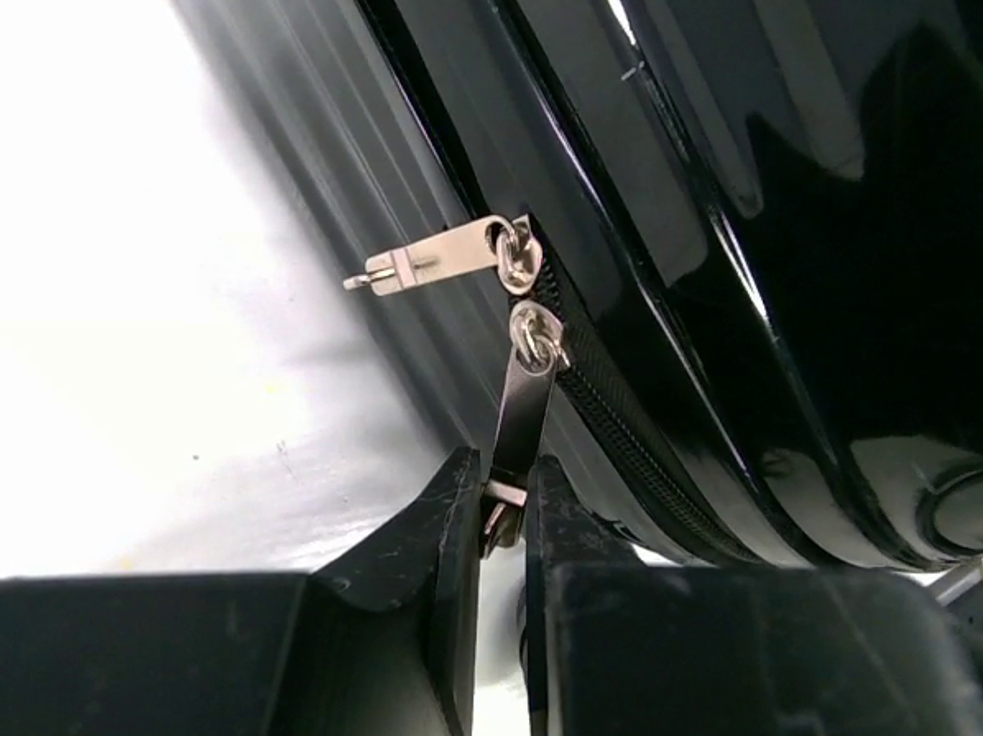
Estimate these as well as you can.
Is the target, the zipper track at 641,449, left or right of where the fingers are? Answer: right
